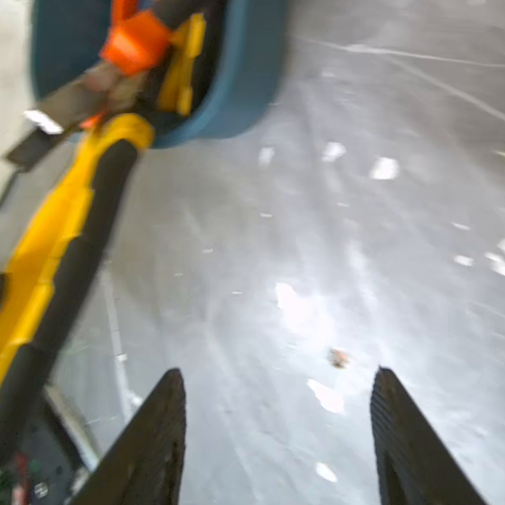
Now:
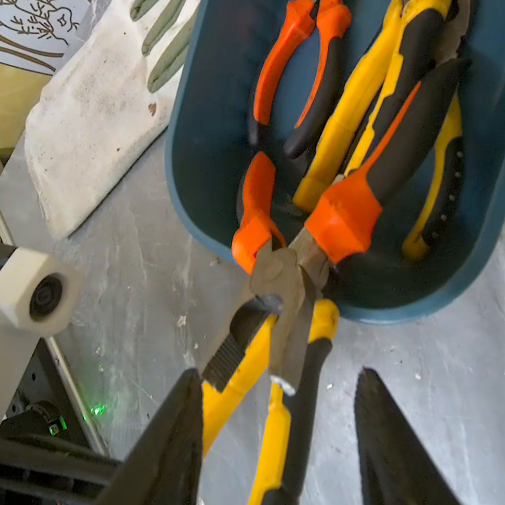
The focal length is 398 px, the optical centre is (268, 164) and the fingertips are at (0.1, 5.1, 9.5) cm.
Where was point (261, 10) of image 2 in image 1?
out of view
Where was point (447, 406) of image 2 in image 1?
[286, 230]
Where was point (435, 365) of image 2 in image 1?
[275, 200]
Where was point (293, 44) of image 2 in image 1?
out of view
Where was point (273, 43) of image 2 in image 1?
out of view
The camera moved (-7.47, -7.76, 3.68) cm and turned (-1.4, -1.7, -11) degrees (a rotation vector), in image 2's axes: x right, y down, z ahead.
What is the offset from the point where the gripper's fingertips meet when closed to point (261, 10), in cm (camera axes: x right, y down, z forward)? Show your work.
Same point in image 1: out of view, so can't triangulate
Depth by eye ~ 24.3 cm
Right of the camera ~ -0.5 cm
Down from the camera ~ -8.8 cm
Offset = (right, down, depth) - fingertips = (-0.5, -8.8, 24.3) - (0.1, 5.1, 9.5) = (-0.6, -13.9, 14.8) cm
Would closing now pinch that exact spot? no
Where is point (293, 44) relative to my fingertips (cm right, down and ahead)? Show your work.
Same point in image 1: out of view, so can't triangulate
Depth by eye ~ 24.7 cm
Right of the camera ~ 1.6 cm
Down from the camera ~ -6.9 cm
Offset = (right, down, depth) - fingertips = (1.6, -6.9, 24.7) - (0.1, 5.1, 9.5) = (1.5, -12.0, 15.2) cm
Would closing now pinch that exact spot? no
